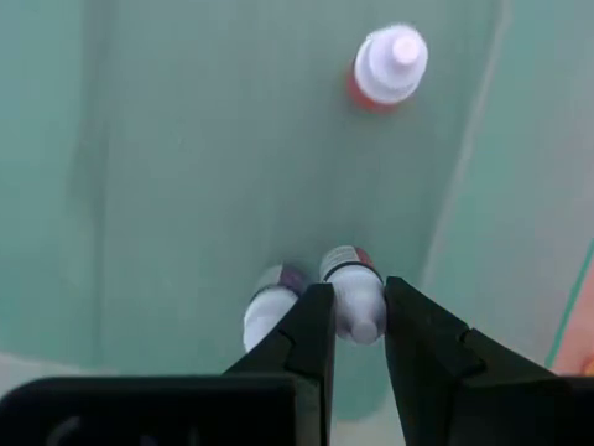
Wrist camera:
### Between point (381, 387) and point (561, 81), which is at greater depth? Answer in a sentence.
I'd go with point (381, 387).

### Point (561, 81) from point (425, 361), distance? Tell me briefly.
Best guess: 11.5 cm.

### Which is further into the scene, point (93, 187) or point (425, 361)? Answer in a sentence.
Point (93, 187) lies farther out.

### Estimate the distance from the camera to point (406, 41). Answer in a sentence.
I'd estimate 9.5 cm.

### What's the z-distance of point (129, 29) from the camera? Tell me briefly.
13.4 cm from the camera.

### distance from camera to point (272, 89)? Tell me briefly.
Estimated at 13.5 cm.

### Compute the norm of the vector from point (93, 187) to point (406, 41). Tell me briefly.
About 11.5 cm, straight-line.

